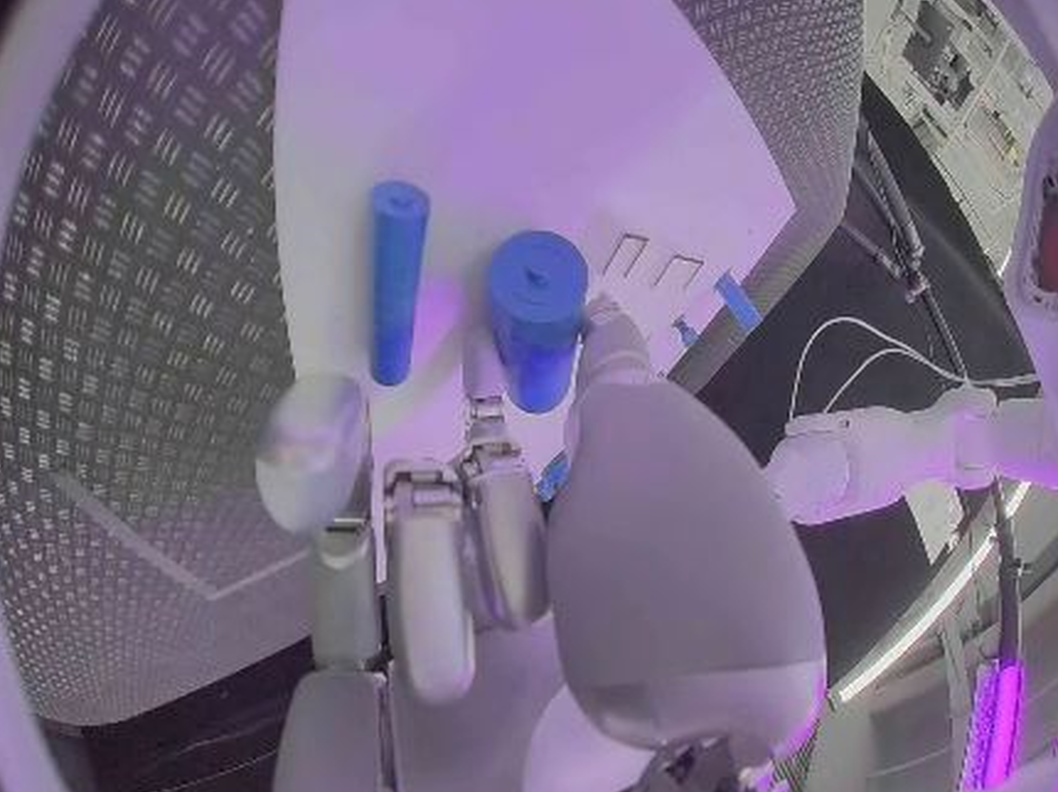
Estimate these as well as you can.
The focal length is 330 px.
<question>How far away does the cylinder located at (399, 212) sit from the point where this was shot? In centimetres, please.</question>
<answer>6.2</answer>
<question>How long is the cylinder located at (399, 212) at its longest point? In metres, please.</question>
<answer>0.049</answer>
